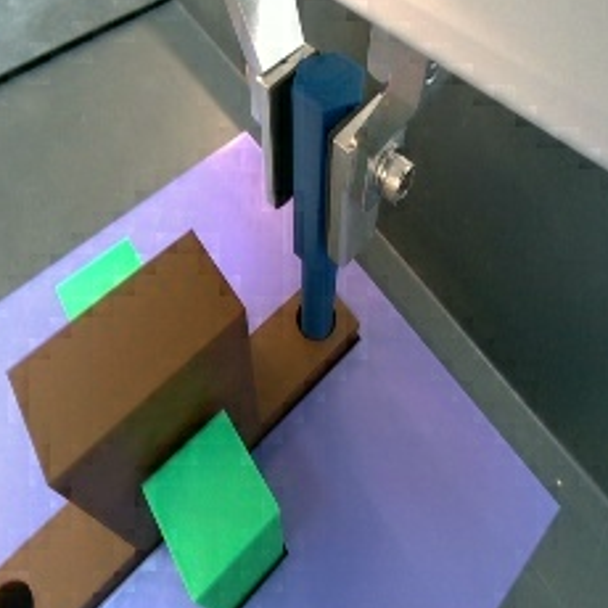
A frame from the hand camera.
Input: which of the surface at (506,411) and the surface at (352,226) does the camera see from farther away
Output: the surface at (506,411)
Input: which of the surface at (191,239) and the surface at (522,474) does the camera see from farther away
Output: the surface at (522,474)
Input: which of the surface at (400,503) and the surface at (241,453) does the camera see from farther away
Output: the surface at (400,503)
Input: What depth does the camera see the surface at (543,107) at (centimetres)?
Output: 6.2cm
